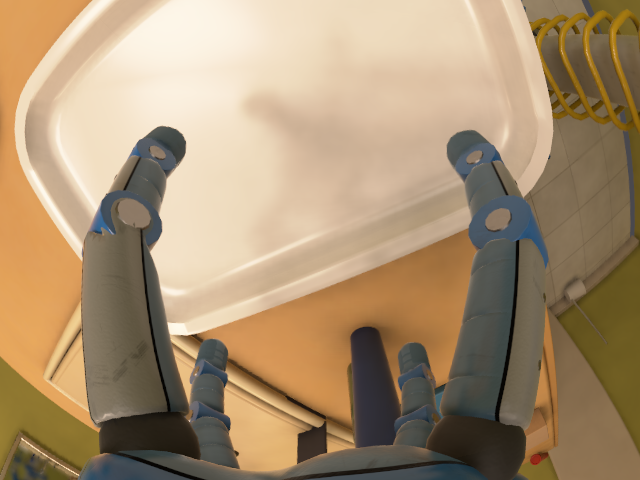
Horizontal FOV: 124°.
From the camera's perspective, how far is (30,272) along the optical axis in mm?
241

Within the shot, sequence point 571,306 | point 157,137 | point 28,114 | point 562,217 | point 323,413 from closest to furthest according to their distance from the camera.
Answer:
1. point 157,137
2. point 28,114
3. point 323,413
4. point 562,217
5. point 571,306

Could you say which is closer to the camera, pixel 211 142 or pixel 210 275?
pixel 211 142

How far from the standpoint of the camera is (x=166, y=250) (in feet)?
0.722

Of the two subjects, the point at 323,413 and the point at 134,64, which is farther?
the point at 323,413

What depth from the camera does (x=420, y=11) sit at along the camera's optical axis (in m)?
0.138

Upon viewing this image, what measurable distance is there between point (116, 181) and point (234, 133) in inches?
4.86

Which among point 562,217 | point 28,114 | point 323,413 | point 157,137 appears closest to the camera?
point 157,137

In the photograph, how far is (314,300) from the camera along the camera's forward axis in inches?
10.02

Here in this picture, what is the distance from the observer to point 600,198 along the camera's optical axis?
1167 mm

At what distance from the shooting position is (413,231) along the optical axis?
189mm

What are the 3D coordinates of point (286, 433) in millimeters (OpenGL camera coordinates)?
(-48, -279, -363)

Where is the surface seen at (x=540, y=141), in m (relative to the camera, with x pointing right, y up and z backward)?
(0.150, 0.067, -0.154)

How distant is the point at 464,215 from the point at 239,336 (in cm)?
23.1

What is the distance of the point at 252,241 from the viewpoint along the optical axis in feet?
0.713

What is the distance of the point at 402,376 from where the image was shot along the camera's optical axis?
14.8 cm

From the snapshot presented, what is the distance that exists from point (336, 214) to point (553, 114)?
80.0 cm

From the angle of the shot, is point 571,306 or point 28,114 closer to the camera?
point 28,114

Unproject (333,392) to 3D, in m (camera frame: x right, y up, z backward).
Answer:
(0.017, -0.189, -0.333)

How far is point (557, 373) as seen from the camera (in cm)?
122.2

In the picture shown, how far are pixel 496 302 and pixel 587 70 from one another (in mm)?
777

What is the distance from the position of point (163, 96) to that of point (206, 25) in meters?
0.055

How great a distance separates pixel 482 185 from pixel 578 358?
6.477ft
